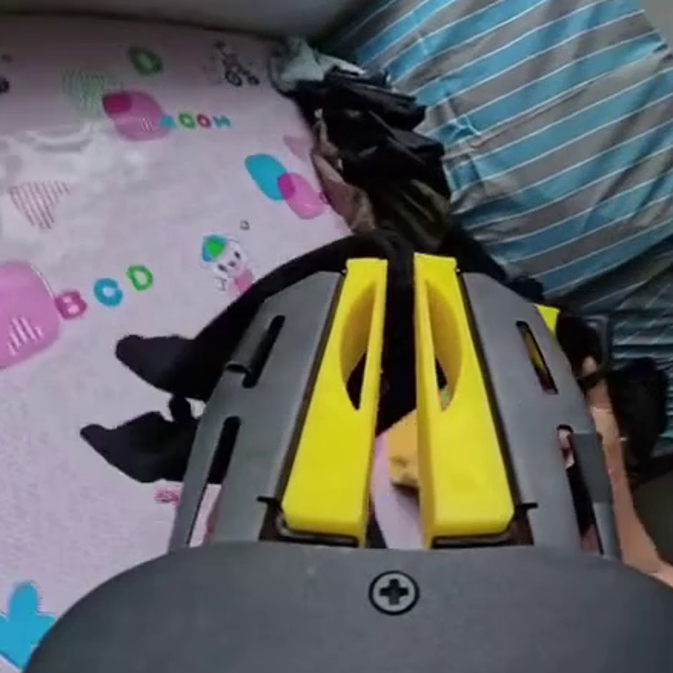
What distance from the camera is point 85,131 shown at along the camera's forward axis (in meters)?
0.721

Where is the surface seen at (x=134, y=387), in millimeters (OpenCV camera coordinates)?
(-315, 87, 640)

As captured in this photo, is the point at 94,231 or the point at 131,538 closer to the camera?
the point at 131,538

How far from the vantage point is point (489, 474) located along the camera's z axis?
0.234 feet

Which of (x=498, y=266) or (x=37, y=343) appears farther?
(x=498, y=266)

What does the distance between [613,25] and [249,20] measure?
132.5 centimetres

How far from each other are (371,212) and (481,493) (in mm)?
1203

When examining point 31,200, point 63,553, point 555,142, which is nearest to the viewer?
point 63,553

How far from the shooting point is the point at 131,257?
2.353 ft

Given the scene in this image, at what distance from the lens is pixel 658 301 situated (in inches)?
59.08

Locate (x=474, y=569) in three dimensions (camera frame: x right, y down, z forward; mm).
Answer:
(18, 33, 54)

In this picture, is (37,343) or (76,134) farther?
(76,134)

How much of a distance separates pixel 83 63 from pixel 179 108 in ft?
0.863

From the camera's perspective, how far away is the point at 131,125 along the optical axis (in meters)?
0.812

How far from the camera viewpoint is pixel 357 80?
1.226 meters

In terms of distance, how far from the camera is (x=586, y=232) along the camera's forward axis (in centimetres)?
140.1

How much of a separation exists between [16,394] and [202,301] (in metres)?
0.378

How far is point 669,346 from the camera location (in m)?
1.554

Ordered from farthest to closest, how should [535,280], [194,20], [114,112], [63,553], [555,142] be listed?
[535,280] > [555,142] > [194,20] > [114,112] > [63,553]

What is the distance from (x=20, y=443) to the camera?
19.24 inches

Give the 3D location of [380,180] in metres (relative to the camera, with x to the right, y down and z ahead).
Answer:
(0.126, -0.456, 1.203)

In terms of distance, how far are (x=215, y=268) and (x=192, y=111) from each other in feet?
1.508

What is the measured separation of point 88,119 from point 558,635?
0.995m
